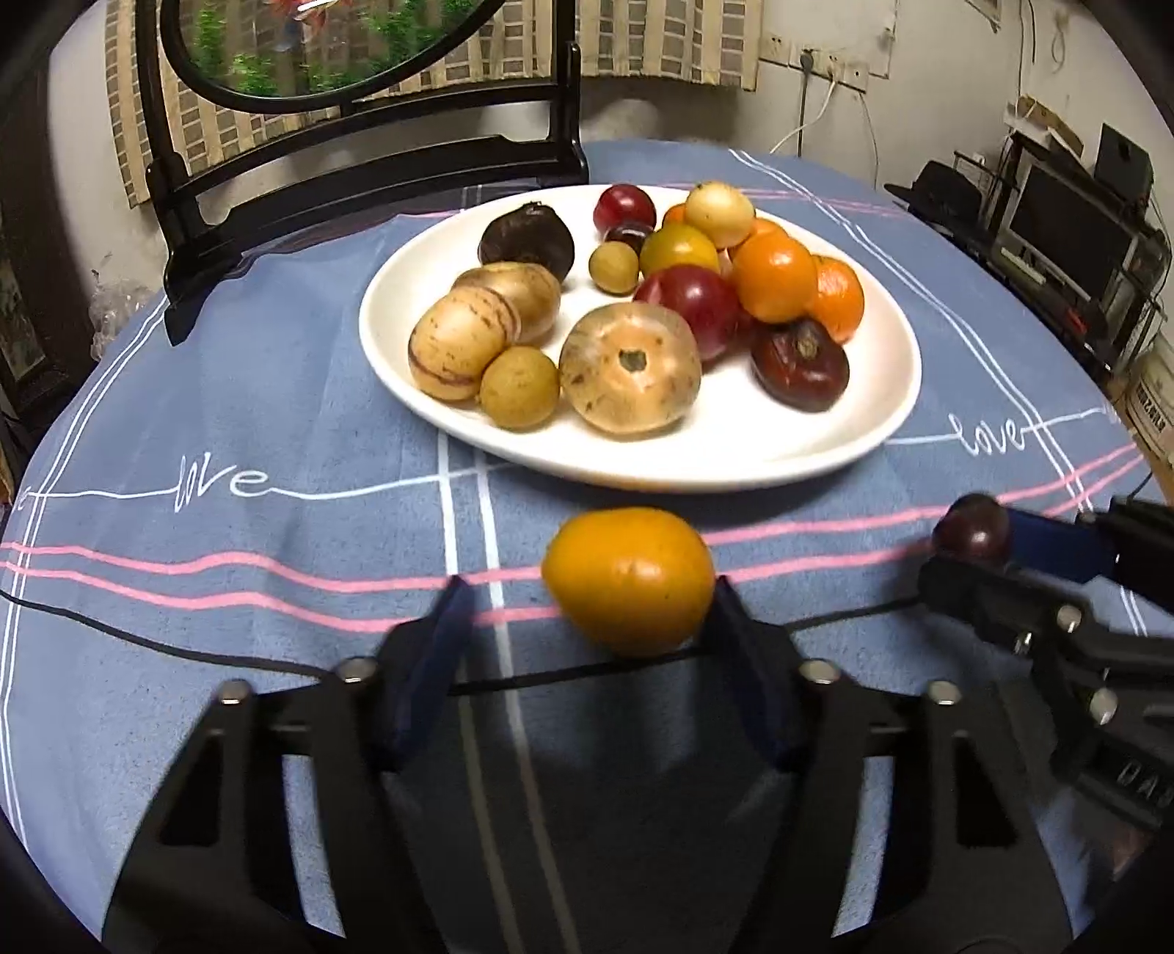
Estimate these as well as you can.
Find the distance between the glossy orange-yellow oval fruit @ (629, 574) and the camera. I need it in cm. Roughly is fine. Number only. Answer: 10
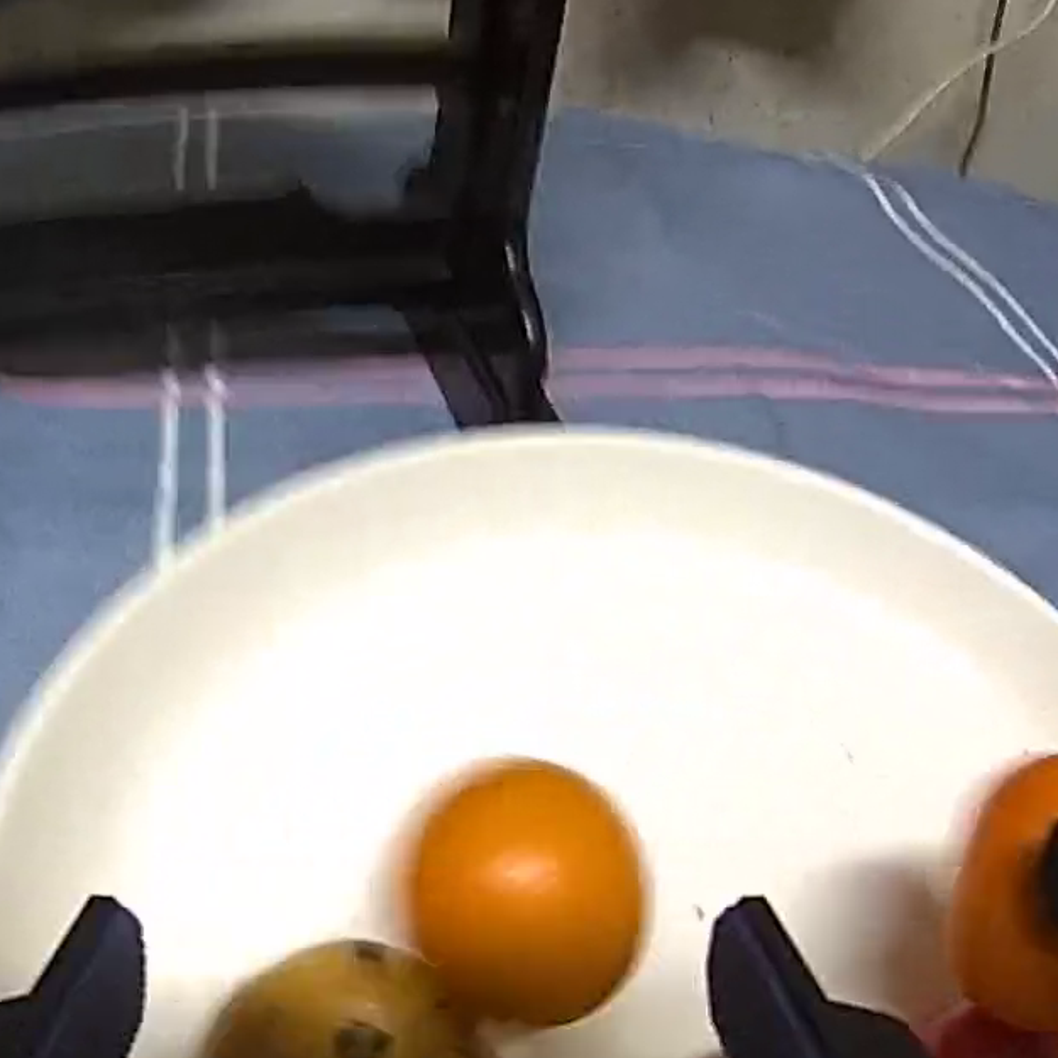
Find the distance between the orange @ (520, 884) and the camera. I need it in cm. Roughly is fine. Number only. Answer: 13
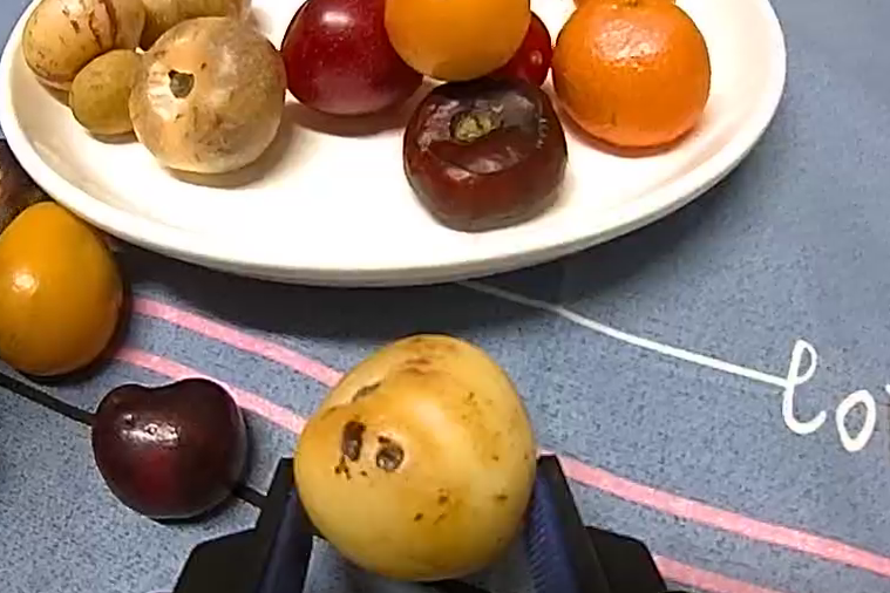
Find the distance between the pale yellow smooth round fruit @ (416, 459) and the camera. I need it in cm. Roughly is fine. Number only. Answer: 10
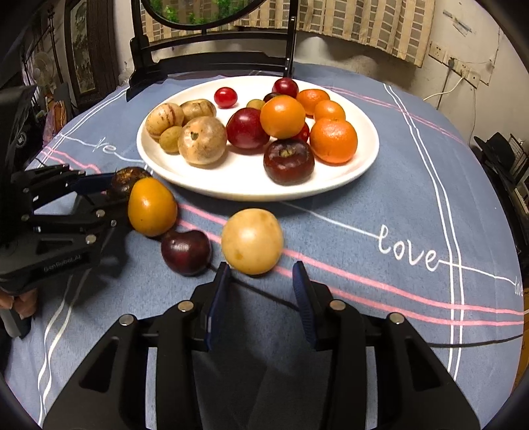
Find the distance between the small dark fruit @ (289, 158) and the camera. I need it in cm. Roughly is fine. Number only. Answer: 15
